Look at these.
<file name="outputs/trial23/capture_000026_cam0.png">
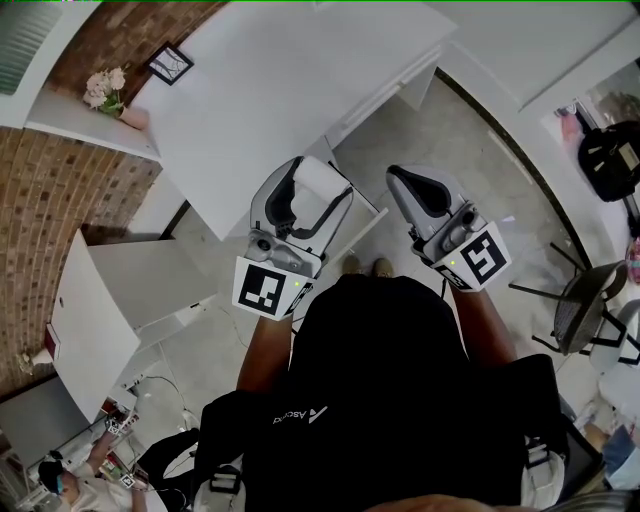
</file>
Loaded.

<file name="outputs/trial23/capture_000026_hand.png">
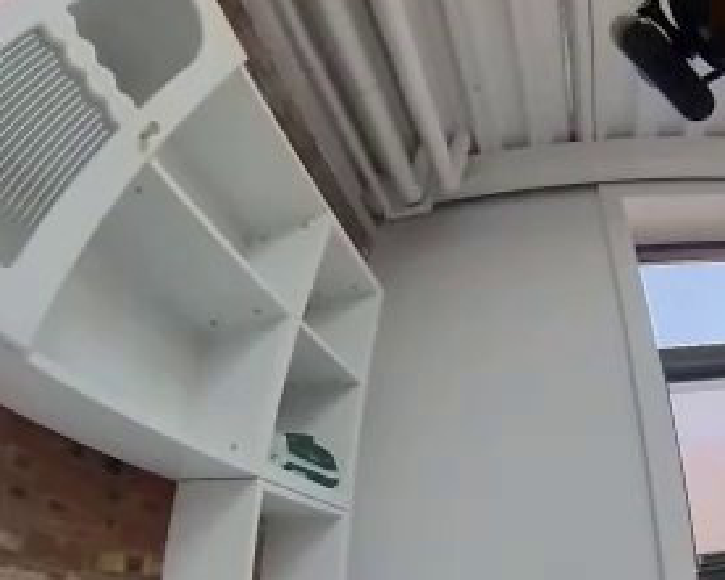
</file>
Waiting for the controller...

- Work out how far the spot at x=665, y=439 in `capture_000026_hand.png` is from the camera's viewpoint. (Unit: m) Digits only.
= 0.83
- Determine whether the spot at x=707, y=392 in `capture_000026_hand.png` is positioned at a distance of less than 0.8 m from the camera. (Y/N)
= N
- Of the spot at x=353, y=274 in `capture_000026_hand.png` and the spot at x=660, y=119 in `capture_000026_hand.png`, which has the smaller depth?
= spot at x=353, y=274 in `capture_000026_hand.png`
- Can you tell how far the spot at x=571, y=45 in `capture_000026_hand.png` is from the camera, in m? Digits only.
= 1.48
